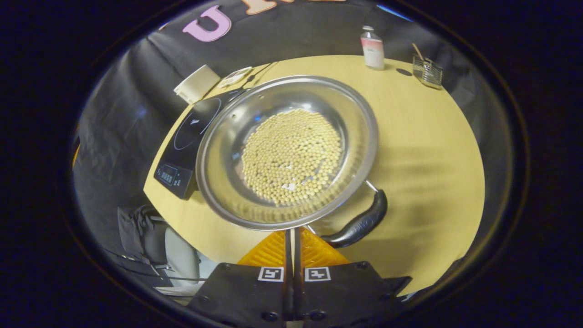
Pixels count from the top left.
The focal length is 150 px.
1. Find the real distance, not the image one, between pixel column 216, row 248 and pixel column 302, row 154. Give it in mm. Digits only.
268
2. Tell me the distance between the camera and pixel column 214, row 167. Give it in mm. Digits only.
227
3. Pixel column 387, row 263 — depth in mm? Digits only.
135
4. farther from camera: pixel column 302, row 154 or pixel column 165, row 170?
pixel column 165, row 170
5. Need depth of pixel column 273, row 110 from the camera. Give it in mm. Digits only.
269
6. I'd like to know the distance between pixel column 273, row 110 and pixel column 387, row 263. Give it in mm. Digits only.
364
7. need distance pixel column 214, row 167 to pixel column 379, row 86
Give it in mm. Digits only.
429
8. Which is more close to camera, pixel column 216, row 248 or pixel column 379, row 86?
pixel column 216, row 248
